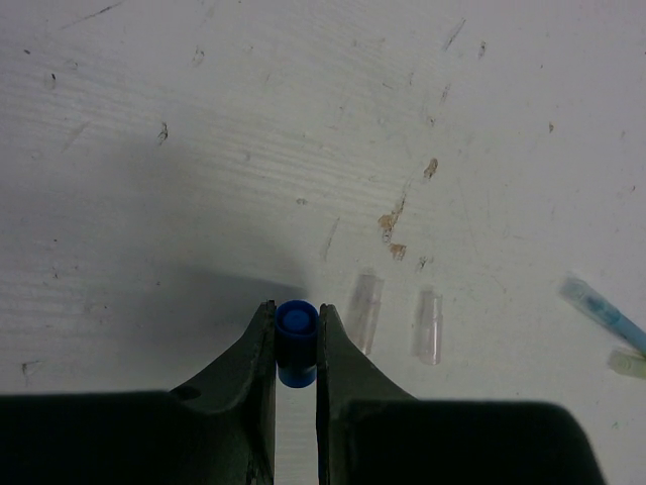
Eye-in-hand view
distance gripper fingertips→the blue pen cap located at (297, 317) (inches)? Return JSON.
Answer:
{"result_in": 0.9}
